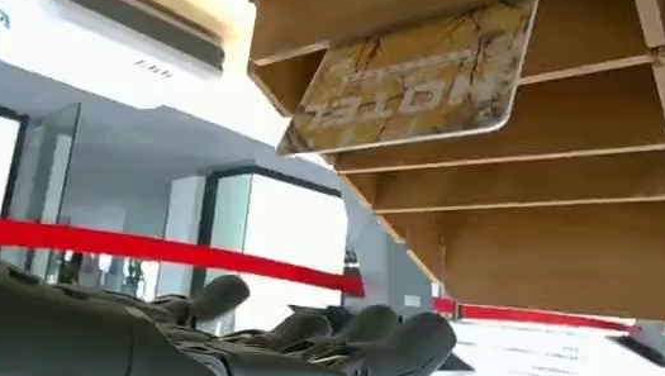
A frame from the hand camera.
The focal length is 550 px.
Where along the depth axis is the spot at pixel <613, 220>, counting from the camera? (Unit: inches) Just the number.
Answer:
8.2
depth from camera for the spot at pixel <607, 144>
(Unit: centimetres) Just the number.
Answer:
13.8
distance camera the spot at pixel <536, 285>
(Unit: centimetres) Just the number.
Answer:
21.6
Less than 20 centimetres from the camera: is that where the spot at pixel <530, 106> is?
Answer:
yes
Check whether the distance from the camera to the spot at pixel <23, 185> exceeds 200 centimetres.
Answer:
yes
